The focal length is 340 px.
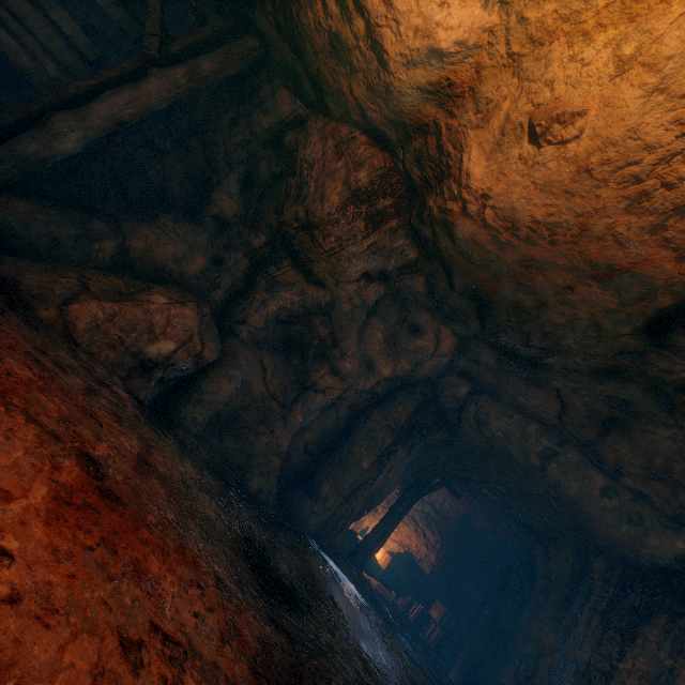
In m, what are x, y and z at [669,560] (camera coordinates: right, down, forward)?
(6.05, 4.03, 6.34)

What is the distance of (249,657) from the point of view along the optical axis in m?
1.84

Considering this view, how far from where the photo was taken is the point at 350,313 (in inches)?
267

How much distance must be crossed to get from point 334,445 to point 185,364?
5176mm

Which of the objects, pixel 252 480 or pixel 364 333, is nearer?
pixel 252 480

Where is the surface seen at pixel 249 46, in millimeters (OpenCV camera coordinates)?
(-1346, -4303, 4980)

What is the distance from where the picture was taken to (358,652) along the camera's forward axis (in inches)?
143

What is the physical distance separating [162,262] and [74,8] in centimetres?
494

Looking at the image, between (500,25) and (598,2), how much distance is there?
0.79 metres

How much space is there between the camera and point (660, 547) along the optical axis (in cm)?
641

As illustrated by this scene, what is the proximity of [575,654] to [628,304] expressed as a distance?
291 inches

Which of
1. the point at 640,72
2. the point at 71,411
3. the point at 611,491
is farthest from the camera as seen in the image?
the point at 611,491

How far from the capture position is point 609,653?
19.6ft

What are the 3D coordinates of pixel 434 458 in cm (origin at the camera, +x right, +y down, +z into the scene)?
(294, 373, 1100)

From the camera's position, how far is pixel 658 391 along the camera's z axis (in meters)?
4.90

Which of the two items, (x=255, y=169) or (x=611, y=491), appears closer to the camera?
(x=255, y=169)

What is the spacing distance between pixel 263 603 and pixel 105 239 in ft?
15.8

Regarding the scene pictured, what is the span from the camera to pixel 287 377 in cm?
703

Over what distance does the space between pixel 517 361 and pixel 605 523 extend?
3.88 meters

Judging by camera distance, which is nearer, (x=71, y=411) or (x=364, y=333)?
(x=71, y=411)

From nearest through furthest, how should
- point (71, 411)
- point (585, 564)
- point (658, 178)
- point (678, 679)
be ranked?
point (71, 411) < point (658, 178) < point (678, 679) < point (585, 564)

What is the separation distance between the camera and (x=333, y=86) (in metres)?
4.67

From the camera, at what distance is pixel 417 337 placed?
292 inches
